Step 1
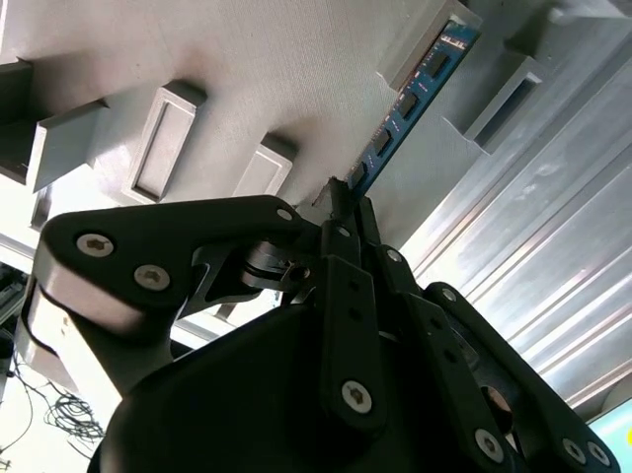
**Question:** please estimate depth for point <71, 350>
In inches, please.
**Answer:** Looking through the camera, point <71, 350> is about 3.0 inches away.

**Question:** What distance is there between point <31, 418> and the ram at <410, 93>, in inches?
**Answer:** Straight-line distance, point <31, 418> to the ram at <410, 93>: 81.7 inches.

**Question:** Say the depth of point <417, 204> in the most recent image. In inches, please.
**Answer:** The depth of point <417, 204> in the most recent image is 7.7 inches.

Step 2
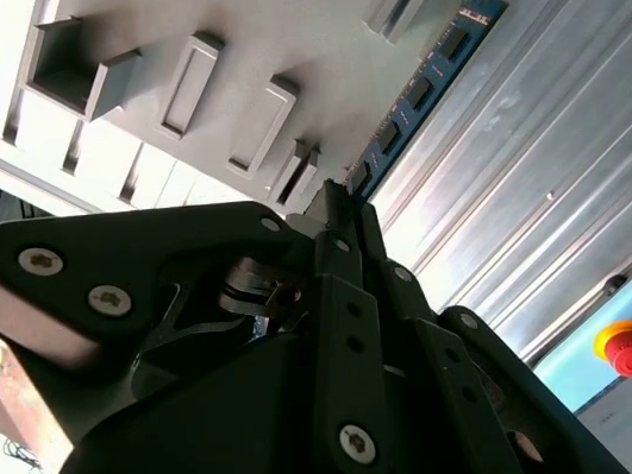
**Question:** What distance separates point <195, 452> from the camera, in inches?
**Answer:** The z-distance from the camera to point <195, 452> is 2.4 inches.

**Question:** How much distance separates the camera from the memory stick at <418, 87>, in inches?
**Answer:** Looking through the camera, the memory stick at <418, 87> is about 6.1 inches away.

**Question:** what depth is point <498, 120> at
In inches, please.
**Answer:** The range from the camera to point <498, 120> is 11.0 inches.

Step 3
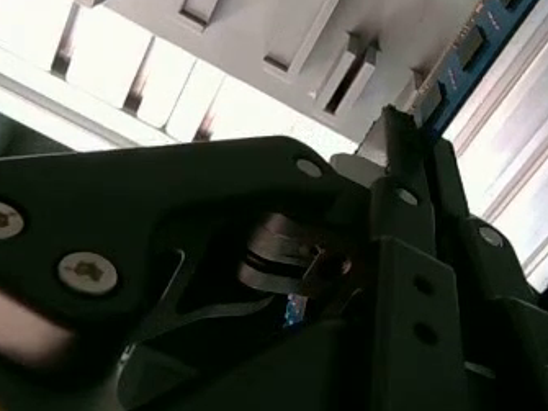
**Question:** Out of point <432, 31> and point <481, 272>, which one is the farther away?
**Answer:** Between point <432, 31> and point <481, 272>, the object deeper in the scene is point <432, 31>.

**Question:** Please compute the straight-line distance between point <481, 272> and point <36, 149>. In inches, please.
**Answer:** The direct distance between point <481, 272> and point <36, 149> works out to 53.9 inches.

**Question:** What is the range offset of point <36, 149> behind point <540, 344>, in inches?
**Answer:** The depth of point <36, 149> exceeds that of point <540, 344> by 50.7 inches.

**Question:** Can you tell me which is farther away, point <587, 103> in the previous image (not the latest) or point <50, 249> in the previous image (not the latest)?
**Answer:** Of point <587, 103> in the previous image (not the latest) and point <50, 249> in the previous image (not the latest), the more remote from the camera is point <587, 103> in the previous image (not the latest).

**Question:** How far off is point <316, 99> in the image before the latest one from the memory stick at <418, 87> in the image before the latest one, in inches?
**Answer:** In the real scene, the memory stick at <418, 87> in the image before the latest one and point <316, 99> in the image before the latest one are separated by 4.9 inches, point to point.

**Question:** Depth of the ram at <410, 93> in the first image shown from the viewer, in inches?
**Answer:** In camera coordinates, the ram at <410, 93> in the first image shown has a depth of 5.5 inches.

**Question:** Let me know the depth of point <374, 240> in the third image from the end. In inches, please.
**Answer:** The scene depth at point <374, 240> in the third image from the end is 5.5 inches.

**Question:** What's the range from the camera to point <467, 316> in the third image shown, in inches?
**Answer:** Point <467, 316> in the third image shown is at a depth of 4.4 inches.

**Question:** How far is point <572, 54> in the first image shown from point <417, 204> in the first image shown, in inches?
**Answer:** Measured in 3D, the distance from point <572, 54> in the first image shown to point <417, 204> in the first image shown is 3.5 inches.

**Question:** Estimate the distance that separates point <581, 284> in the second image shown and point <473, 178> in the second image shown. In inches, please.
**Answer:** The segment joining point <581, 284> in the second image shown and point <473, 178> in the second image shown has a length of 4.7 inches.

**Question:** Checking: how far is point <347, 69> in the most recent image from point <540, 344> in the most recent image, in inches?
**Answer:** The vector from point <347, 69> in the most recent image to point <540, 344> in the most recent image has a length of 8.9 inches.

